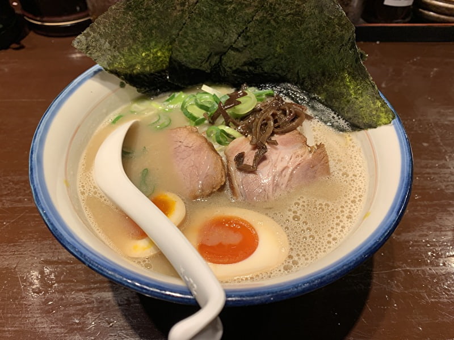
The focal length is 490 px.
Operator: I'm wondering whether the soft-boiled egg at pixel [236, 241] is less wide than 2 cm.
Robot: nope
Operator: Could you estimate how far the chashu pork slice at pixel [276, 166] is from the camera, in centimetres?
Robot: It's 28.6 cm away.
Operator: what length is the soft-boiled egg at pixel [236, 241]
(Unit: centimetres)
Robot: close to 5.6 cm
